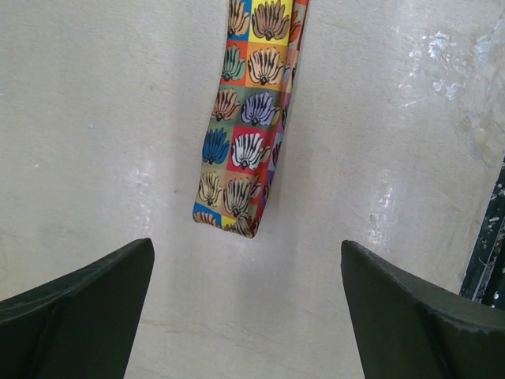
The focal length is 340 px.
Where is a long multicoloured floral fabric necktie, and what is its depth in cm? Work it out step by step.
Position in the image: (266, 21)
Edge pixels: (213, 106), (285, 120)
Size in pixels = √((285 − 213)² + (120 − 106)²) = 73 px
Physical size ≈ 3.9 cm
Distance from the camera = focal length × physical size / size in pixels = 340 × 3.9 / 73 = 18.2 cm
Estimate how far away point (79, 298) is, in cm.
8.8
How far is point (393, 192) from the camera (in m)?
0.202
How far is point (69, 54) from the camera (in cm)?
19.1
